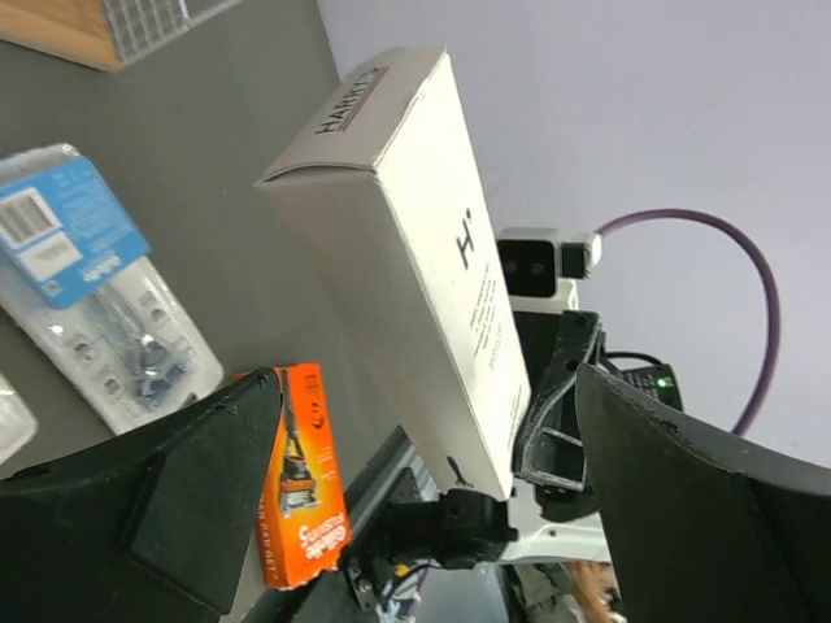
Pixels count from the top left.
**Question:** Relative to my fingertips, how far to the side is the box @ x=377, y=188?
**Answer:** Left by 0.4 inches.

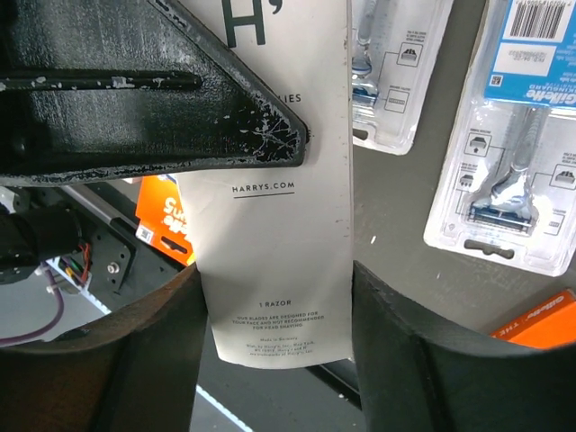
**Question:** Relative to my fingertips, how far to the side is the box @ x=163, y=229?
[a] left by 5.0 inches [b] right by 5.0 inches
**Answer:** a

